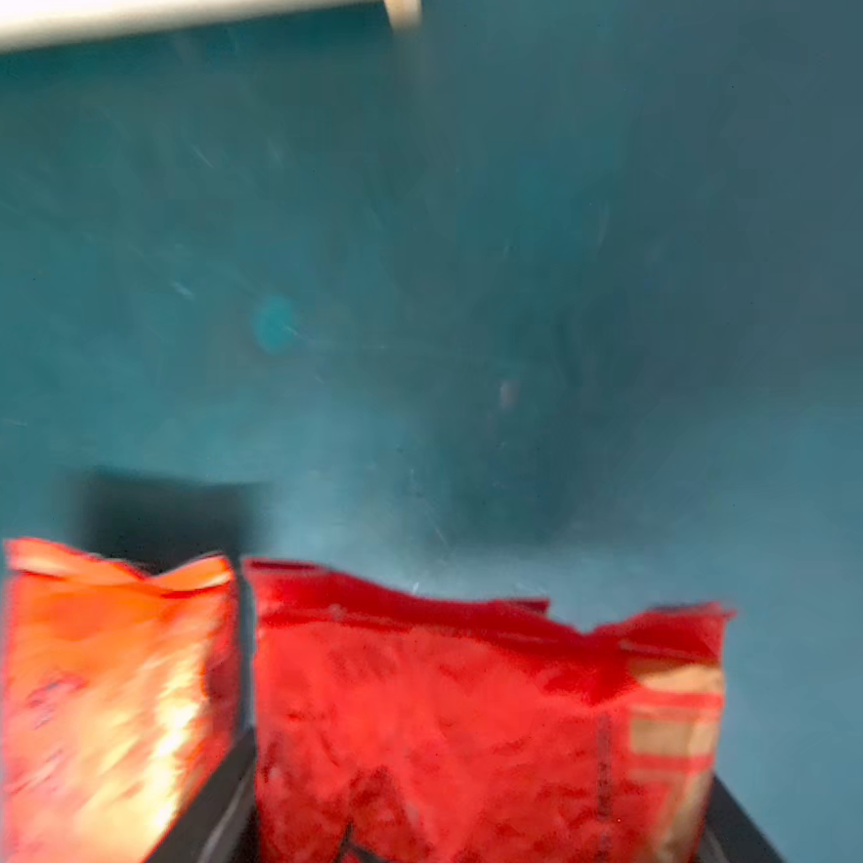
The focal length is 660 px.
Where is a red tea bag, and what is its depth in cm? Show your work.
Location: (487, 755)
Edge pixels: (257, 778), (711, 778)
Span in pixels = 711 − 257 = 454 px
Physical span ≈ 4.8 cm
Depth = focal length × physical span ÷ span in pixels = 660 × 4.8 ÷ 454 = 7.0 cm
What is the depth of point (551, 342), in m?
0.184
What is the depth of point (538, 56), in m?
0.180
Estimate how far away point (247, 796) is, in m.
0.078
